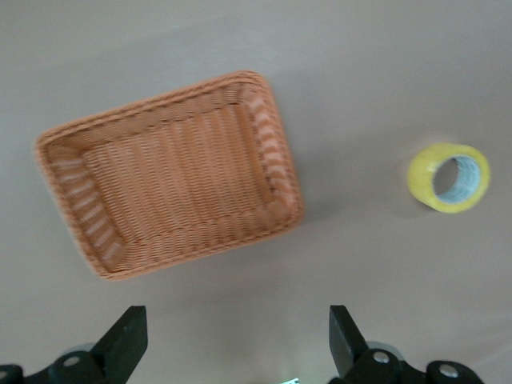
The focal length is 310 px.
(1) For alignment with the brown basket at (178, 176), is a rightward move of the end effector required? Return a boolean.
Solution: False
(2) How far ahead along the tool axis is the brown basket from the TCP, in cm? Don't use digits.
Solution: Thirty-four centimetres.
